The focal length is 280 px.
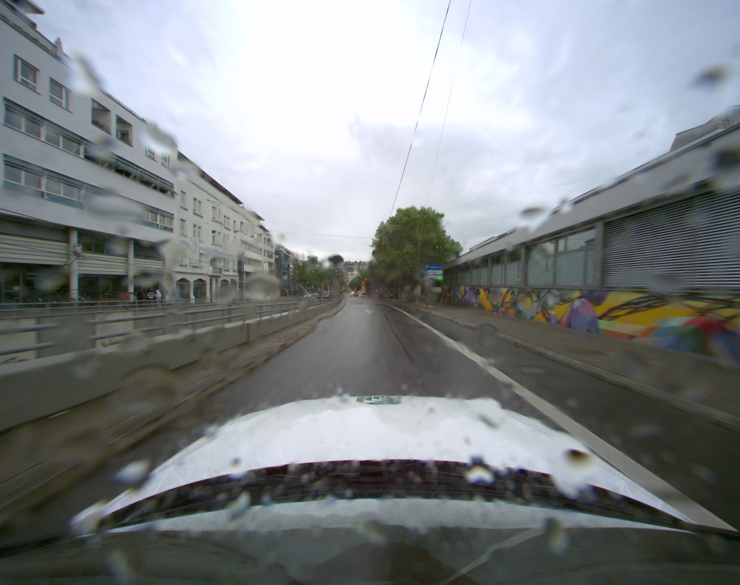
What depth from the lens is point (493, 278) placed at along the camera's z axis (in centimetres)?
2262

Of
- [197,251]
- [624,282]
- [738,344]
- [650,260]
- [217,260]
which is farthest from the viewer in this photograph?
[217,260]

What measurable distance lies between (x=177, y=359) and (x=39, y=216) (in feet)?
78.0

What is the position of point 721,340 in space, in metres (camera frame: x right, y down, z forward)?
(7.69, 1.09, 6.14)

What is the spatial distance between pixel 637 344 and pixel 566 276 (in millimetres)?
5365

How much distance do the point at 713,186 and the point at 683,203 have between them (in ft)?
2.70

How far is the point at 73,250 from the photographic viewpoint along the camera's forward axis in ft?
69.3

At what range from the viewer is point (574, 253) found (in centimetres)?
1194

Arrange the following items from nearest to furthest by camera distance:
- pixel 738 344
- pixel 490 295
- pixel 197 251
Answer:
pixel 738 344
pixel 490 295
pixel 197 251

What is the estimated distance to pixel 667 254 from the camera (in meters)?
7.74

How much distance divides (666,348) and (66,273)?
35.4 meters

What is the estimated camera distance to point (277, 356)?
6932 millimetres

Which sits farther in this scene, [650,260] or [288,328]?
[288,328]

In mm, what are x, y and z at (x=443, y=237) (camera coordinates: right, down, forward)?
(8199, -6325, 33207)

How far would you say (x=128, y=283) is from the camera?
1218 inches

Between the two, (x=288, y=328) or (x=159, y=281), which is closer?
(x=288, y=328)

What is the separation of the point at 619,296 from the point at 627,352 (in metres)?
3.46

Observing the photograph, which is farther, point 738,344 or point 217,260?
point 217,260

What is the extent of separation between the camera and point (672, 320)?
728 cm

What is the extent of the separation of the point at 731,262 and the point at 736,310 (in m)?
1.10

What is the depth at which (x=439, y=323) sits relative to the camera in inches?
547

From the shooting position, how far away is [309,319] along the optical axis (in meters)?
14.9

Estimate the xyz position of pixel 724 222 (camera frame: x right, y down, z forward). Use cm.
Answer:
(800, -154, 634)
